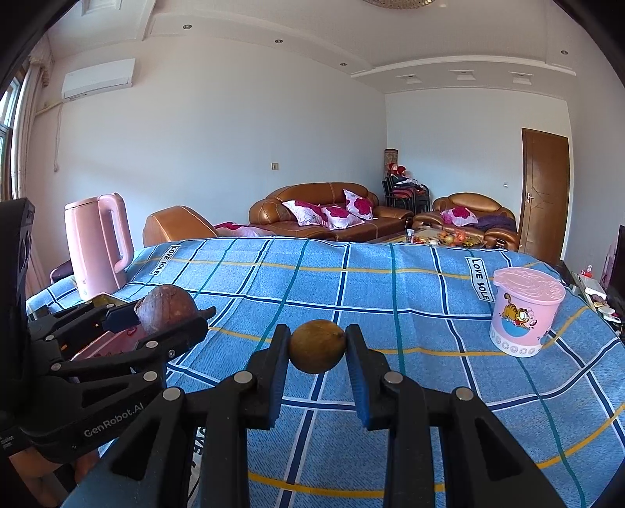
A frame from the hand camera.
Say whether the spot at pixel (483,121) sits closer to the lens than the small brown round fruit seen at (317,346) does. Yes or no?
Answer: No.
